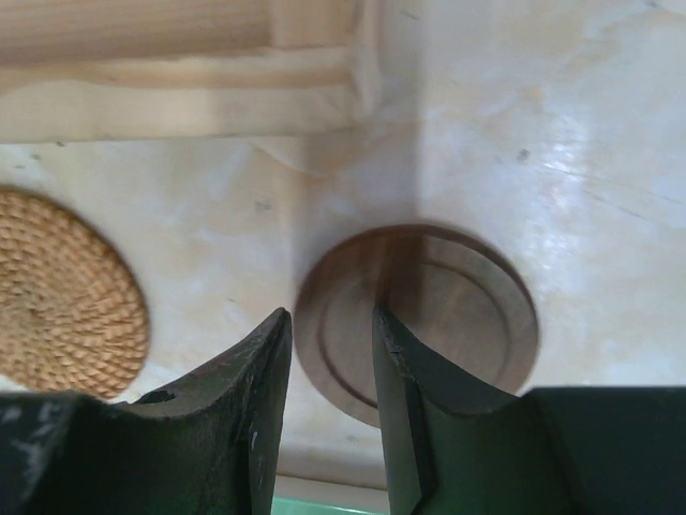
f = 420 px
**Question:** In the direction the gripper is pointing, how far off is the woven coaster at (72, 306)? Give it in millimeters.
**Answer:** 20 mm.

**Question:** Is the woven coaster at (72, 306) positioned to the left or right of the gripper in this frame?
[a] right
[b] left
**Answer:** b

